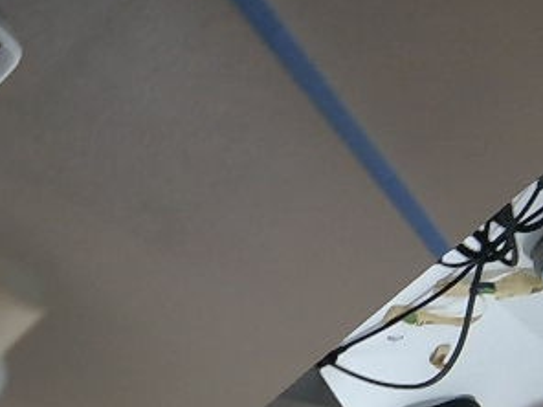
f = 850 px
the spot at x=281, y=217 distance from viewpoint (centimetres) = 39.4
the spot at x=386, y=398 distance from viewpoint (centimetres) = 75.3
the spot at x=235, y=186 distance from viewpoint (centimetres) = 36.8
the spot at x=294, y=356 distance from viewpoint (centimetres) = 46.7
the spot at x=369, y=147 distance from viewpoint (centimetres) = 39.0
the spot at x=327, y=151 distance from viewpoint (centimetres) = 38.0
